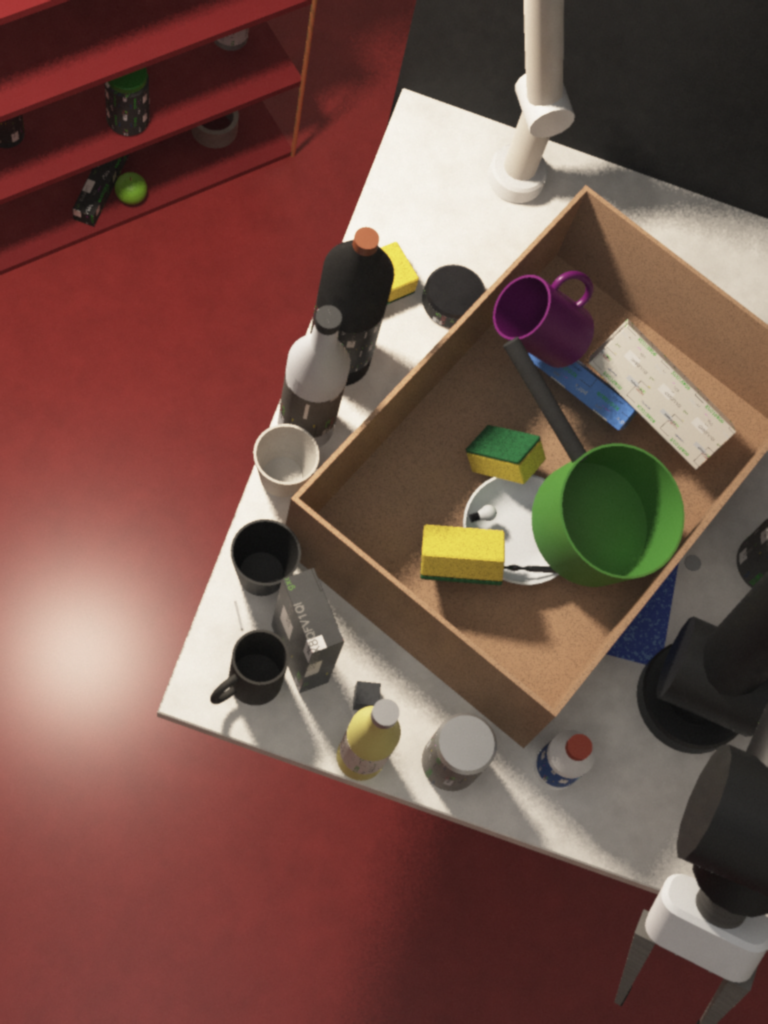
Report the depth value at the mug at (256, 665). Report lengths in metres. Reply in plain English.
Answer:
The depth is 1.93 m.
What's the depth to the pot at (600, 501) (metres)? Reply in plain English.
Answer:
The camera is 2.01 m from the pot at (600, 501).
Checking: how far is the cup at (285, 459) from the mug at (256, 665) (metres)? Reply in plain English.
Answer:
Roughly 0.28 m in a straight line.
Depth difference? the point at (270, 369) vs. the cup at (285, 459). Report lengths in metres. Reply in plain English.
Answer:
It's 0.99 m farther away.
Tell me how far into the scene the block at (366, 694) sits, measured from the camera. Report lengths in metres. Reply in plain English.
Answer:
1.91 m from the camera.
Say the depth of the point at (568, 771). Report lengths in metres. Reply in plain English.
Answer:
Estimated at 1.85 m.
